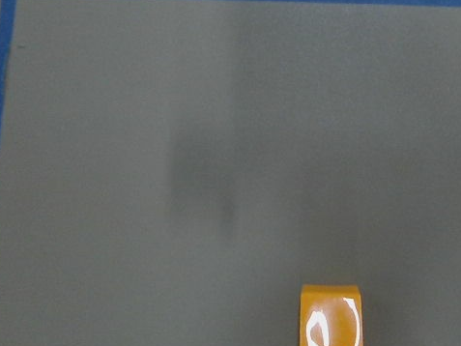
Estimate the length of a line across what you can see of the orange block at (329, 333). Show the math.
True size ~ 3.0 cm
Edge pixels: (300, 333), (361, 333)
Apparent size = 361 - 300 = 61 px
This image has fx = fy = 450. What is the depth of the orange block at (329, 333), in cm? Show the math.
Distance = focal length * true size / apparent size = 450 * 3.0 / 61 = 22.1 cm
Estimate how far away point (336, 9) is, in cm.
26.0
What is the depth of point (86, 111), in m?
0.265
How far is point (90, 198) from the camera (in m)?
0.261
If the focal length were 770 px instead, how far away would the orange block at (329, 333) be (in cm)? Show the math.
Distance = focal length * true size / apparent size = 770 * 3.0 / 61 = 37.9 cm
